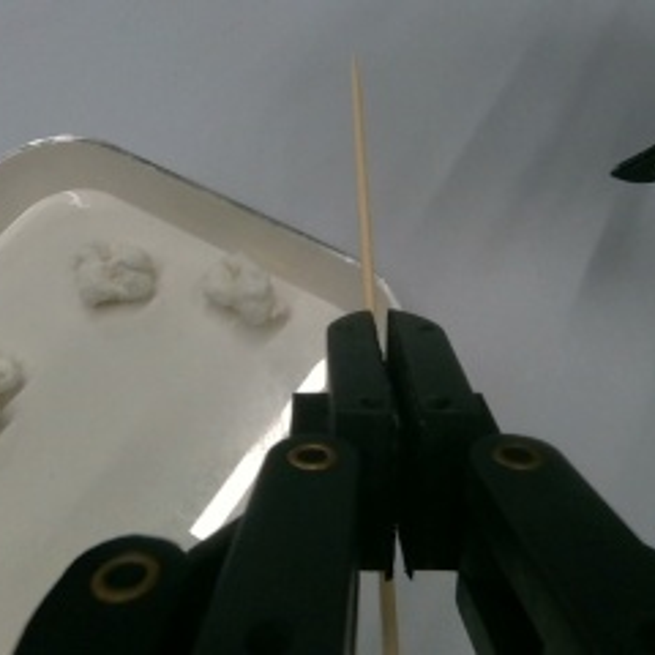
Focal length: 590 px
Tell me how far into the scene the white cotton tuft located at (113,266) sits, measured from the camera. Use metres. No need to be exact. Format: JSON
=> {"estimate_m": 0.18}
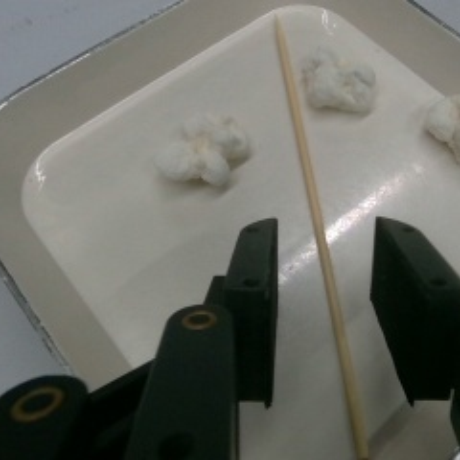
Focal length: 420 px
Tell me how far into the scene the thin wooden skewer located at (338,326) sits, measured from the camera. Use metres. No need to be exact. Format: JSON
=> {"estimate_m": 0.11}
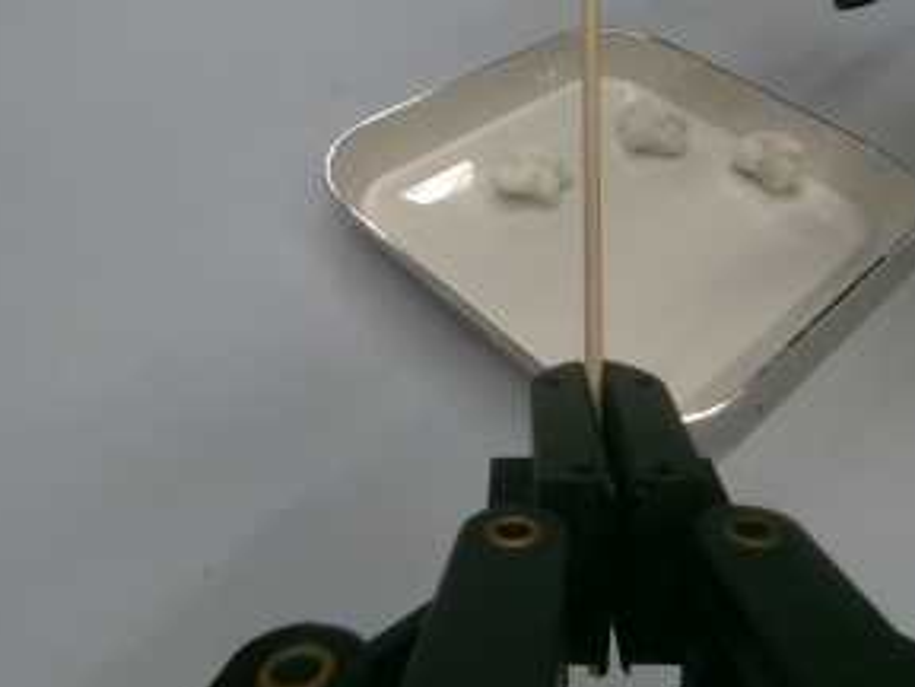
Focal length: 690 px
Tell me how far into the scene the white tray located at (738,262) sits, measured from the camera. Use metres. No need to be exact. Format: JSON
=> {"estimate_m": 0.22}
